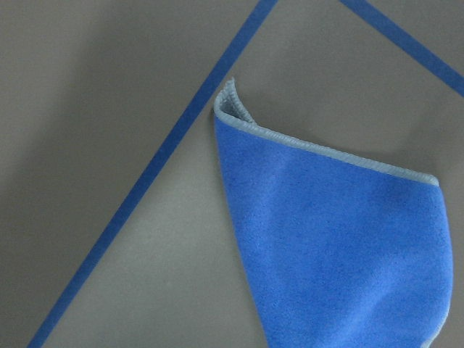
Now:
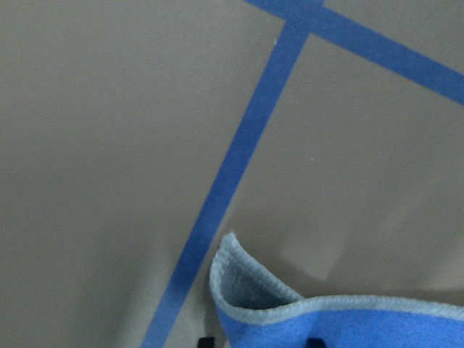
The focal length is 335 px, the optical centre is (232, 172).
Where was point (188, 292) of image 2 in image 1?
[195, 120]
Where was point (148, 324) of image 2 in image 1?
[166, 138]
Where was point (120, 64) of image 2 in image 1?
out of view
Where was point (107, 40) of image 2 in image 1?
out of view
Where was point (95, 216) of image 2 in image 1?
[149, 58]
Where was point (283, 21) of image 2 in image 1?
out of view
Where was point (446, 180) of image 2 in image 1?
[362, 76]
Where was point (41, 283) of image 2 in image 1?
[105, 96]
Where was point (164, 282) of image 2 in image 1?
[181, 110]
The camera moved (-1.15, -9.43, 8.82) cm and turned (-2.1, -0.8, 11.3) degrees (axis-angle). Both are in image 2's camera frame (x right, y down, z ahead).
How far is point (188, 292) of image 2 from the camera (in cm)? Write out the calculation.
In image 1: (195, 120)
Lens distortion: small
With the camera's turn undone = (195, 120) rotated by (2.1, 0.8, -11.3) degrees = (189, 115)
Disparity in y = 115 − 292 = -177 px
Pixels from centre = 115 − 172 = -57 px
Depth = (focal length × move down − pixels from centre × move ahead) / disparity = (335 × (-9.43) − (-57) × 8.82) / (-177) = (-3159.05 − (-502.74)) / (-177) = -2656.31 / (-177) = 15.0 cm
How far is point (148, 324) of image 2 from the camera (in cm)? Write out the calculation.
In image 1: (166, 138)
Lens distortion: small
With the camera's turn undone = (166, 138) rotated by (2.1, 0.8, -11.3) degrees = (164, 139)
Disparity in y = 139 − 324 = -185 px
Pixels from centre = 139 − 172 = -33 px
Depth = (focal length × move down − pixels from centre × move ahead) / disparity = (335 × (-9.43) − (-33) × 8.82) / (-185) = (-3159.05 − (-291.06)) / (-185) = -2867.99 / (-185) = 15.5 cm
